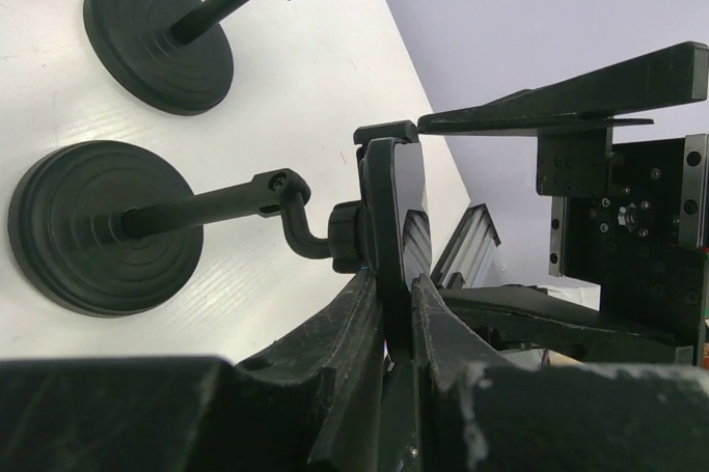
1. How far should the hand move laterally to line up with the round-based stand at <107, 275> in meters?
left 0.182 m
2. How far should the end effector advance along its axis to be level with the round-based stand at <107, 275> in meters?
0.066 m
